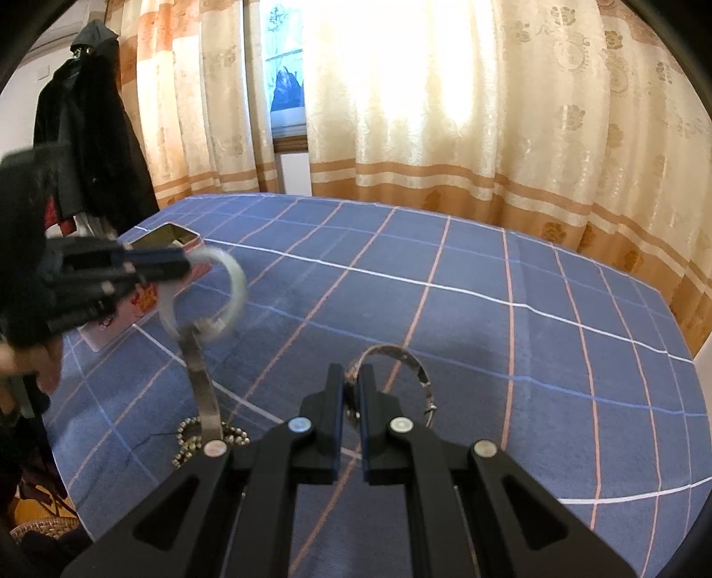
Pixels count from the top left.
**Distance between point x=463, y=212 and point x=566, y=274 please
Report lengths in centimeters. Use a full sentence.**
The segment joining point x=463, y=212 and point x=566, y=274 has a length of 49.8 centimeters.

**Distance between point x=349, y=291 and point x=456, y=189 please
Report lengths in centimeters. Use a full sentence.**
The segment joining point x=349, y=291 and point x=456, y=189 has a length of 62.2 centimeters.

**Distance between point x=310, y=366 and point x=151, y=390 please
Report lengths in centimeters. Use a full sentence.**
The segment joining point x=310, y=366 and point x=151, y=390 has a length of 14.4 centimeters.

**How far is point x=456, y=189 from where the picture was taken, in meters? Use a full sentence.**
From where the picture was taken, point x=456, y=189 is about 0.703 meters away.

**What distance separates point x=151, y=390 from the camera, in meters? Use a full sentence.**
Measured from the camera, point x=151, y=390 is 0.181 meters away.

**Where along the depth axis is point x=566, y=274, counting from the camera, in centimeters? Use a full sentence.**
The estimated depth of point x=566, y=274 from the camera is 28.1 centimeters.

